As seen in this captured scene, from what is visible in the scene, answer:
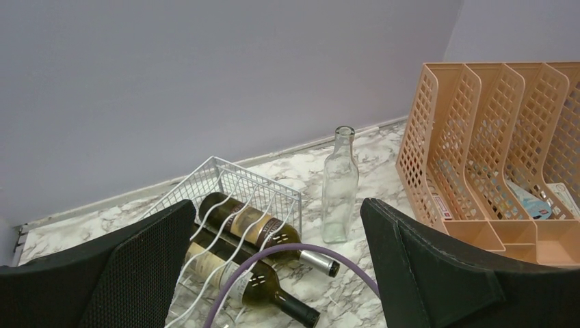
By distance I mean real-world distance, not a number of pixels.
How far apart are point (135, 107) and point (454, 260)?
2.193 feet

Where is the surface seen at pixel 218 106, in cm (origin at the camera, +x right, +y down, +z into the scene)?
(-17.1, -14.2, 68.4)

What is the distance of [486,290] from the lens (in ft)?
0.190

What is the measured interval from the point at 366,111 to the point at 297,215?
41.7 cm

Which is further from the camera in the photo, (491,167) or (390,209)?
(491,167)

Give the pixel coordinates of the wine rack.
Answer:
(249, 183)

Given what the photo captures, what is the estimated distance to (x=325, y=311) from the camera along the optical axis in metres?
0.501

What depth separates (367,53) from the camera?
0.760 meters

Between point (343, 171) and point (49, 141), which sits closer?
point (343, 171)

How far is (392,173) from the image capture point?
757 millimetres

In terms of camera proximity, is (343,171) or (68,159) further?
(68,159)

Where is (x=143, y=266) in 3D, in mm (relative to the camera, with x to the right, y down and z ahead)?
(-49, 33, 97)

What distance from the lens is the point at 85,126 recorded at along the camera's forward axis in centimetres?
59.6

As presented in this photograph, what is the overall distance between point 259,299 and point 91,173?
48.8cm

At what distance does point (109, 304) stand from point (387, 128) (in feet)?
2.998

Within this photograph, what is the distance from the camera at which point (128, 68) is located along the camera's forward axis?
0.562 metres

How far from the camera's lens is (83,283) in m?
0.069

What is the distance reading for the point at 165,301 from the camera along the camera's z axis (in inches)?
4.52
